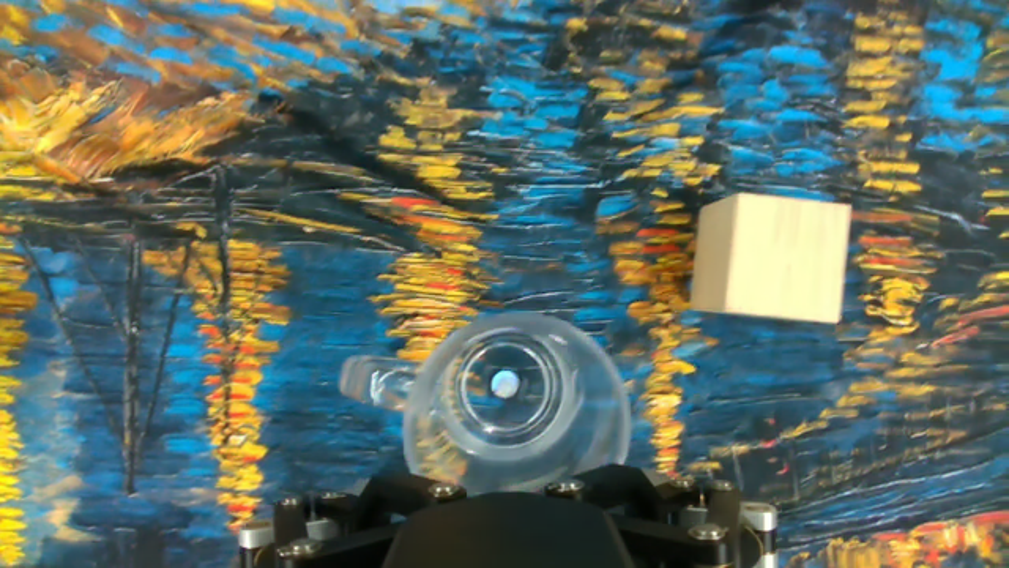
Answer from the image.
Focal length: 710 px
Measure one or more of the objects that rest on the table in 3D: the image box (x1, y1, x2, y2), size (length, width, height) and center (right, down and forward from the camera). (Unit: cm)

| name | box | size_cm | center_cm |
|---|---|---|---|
| light wooden block | [691, 194, 851, 323] | [6.5, 6.1, 5.7] | [14.1, -1.3, 39.2] |

